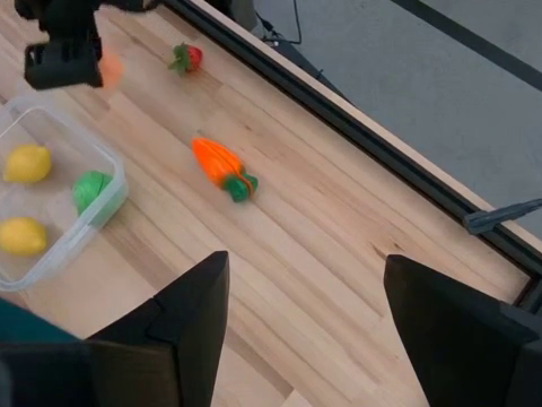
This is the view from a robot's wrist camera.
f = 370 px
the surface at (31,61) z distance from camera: 11.9 in.
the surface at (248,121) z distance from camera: 18.0 in.
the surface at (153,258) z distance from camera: 16.2 in.
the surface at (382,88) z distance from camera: 54.3 in.
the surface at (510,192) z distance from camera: 49.0 in.
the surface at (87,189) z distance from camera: 15.3 in.
